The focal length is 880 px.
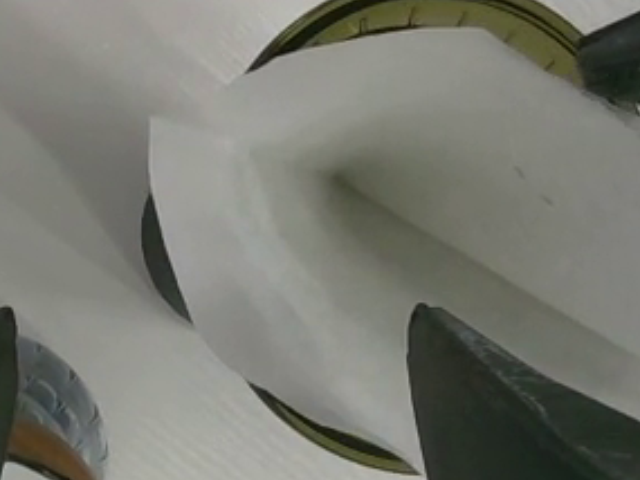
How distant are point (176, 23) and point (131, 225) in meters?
0.09

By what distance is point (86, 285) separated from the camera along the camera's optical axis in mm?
367

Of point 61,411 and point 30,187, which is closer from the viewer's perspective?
point 61,411

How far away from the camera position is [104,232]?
36.9 centimetres

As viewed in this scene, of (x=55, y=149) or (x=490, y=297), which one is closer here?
(x=490, y=297)

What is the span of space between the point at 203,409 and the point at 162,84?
14.3 centimetres

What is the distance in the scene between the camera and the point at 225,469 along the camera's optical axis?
38.6cm

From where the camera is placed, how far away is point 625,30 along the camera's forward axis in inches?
5.49

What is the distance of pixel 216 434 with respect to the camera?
38.4 centimetres

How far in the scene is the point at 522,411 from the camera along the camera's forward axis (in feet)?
0.33

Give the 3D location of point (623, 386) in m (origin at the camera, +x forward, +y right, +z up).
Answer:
(0.181, 0.059, -0.029)

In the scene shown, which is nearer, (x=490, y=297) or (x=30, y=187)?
(x=490, y=297)

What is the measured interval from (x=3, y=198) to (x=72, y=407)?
0.09m

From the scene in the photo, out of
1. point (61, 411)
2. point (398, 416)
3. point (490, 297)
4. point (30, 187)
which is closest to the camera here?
point (398, 416)

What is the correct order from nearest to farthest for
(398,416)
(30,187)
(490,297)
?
(398,416) → (490,297) → (30,187)

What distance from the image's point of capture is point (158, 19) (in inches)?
14.79

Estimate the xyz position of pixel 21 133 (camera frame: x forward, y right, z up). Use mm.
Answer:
(358, -126, 45)

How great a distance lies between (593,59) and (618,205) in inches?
1.33

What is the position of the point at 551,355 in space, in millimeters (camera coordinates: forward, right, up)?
(188, 47, -24)

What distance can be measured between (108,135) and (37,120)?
3.1cm

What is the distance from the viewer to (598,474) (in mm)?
83

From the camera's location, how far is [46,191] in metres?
0.36

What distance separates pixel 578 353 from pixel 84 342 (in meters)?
0.24
